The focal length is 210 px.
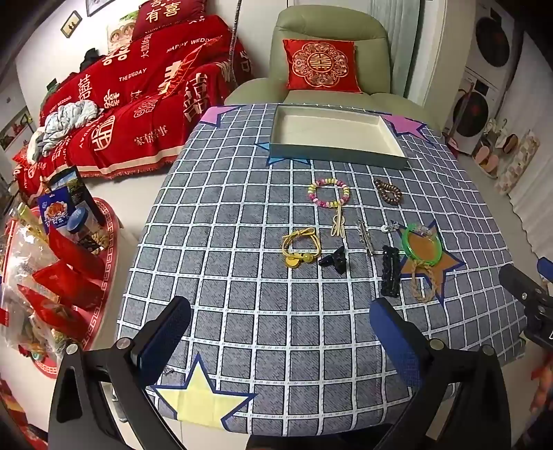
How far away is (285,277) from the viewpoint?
10.67 inches

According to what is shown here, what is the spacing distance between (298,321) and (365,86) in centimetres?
133.2

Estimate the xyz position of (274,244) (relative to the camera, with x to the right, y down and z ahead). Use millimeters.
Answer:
(-7, 11, 297)

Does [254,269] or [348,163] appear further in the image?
[348,163]

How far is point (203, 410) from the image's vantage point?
0.176 metres

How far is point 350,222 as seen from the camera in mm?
317

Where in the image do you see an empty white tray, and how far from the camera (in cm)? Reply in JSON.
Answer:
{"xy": [337, 133], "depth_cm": 45.7}

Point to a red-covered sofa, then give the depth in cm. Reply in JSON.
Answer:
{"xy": [138, 104], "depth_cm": 91.9}

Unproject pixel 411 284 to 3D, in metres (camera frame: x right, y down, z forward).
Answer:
(0.189, 0.068, 0.258)

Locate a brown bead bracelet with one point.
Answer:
(388, 191)

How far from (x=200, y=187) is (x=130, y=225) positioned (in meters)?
0.982

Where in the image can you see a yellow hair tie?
(300,248)

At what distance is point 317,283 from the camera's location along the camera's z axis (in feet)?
0.873

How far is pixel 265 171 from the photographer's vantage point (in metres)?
0.383

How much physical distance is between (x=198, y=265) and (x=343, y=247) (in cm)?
20.5

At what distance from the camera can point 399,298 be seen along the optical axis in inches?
9.78

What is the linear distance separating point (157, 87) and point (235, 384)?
5.780 feet

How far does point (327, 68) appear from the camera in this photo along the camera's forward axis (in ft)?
2.822

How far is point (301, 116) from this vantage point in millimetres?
507

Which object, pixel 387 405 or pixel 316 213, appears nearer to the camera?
pixel 387 405

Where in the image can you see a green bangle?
(422,244)

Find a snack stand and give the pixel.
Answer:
[55,263]

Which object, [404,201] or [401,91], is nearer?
[404,201]
